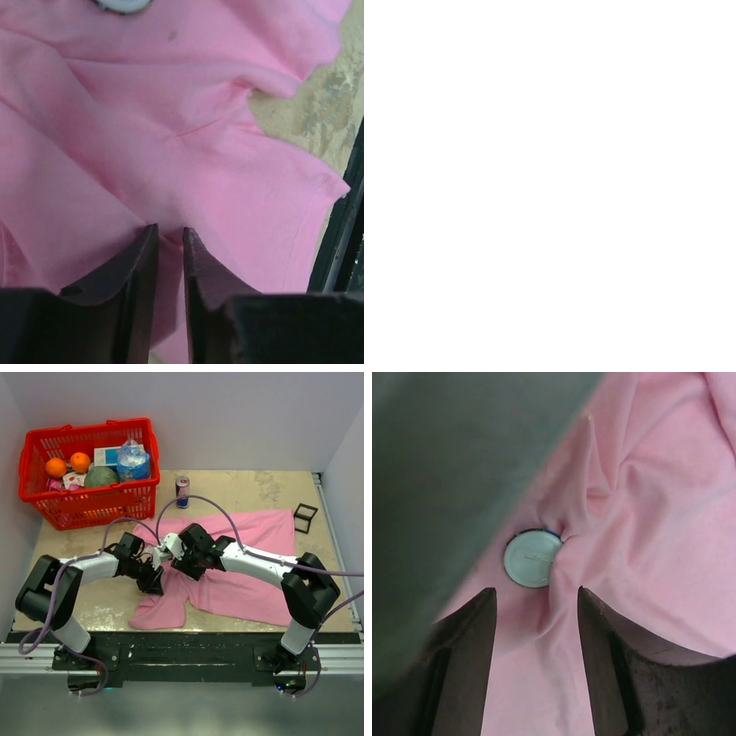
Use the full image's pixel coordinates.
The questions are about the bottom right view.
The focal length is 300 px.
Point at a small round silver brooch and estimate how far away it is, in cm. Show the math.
Position in the image: (531, 558)
Edge pixels: (521, 585), (540, 528)
Size in pixels = sqrt((540 - 521)^2 + (585 - 528)^2) = 60 px
Actual size ≈ 4.1 cm
Depth = focal length * actual size / size in pixels = 300 * 4.1 / 60 = 20.5 cm
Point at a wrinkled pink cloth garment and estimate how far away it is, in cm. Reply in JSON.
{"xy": [670, 562], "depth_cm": 21.3}
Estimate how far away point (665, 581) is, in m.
0.218
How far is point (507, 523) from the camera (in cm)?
18.6
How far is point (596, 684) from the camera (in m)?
0.103
